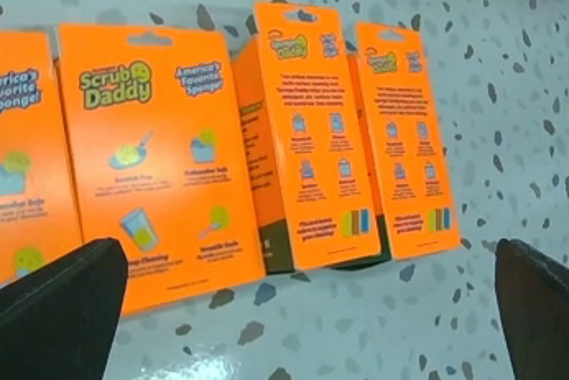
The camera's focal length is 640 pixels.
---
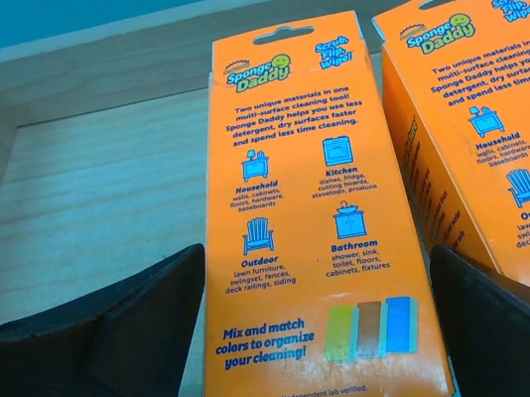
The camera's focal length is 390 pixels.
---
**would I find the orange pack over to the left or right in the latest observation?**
Right

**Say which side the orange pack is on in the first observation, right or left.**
Left

